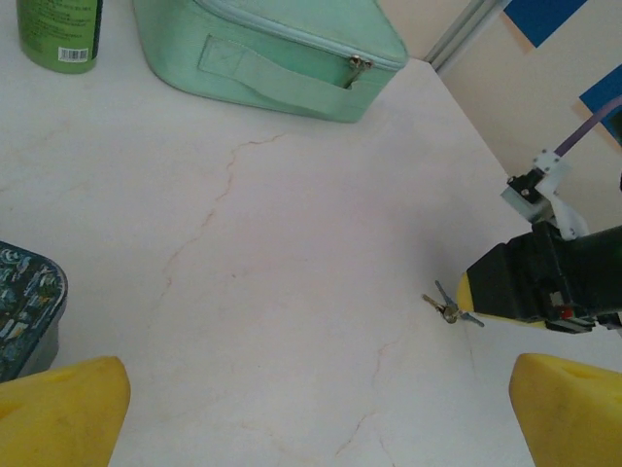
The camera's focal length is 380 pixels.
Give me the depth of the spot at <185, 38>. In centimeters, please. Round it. about 30 cm
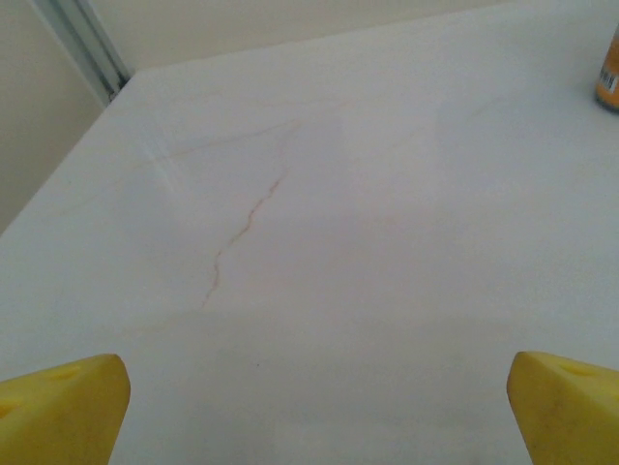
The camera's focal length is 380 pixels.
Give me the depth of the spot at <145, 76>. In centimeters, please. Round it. about 43 cm
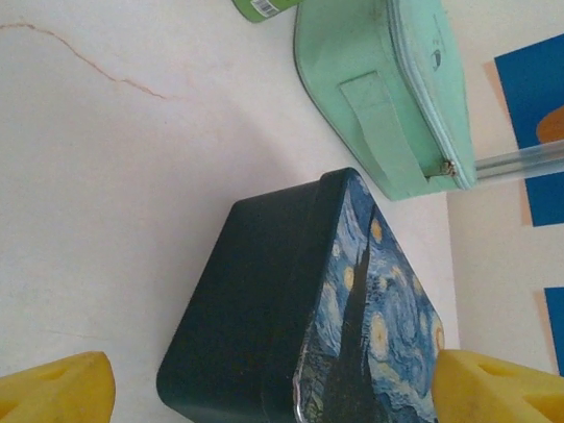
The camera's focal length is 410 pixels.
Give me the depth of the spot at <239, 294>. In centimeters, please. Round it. about 19 cm
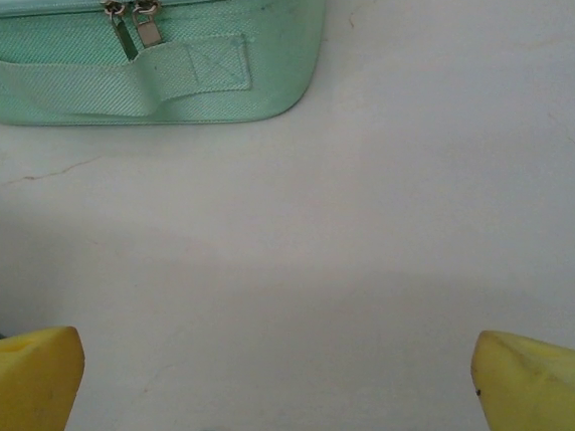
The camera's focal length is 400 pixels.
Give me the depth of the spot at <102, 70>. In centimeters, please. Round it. about 20 cm
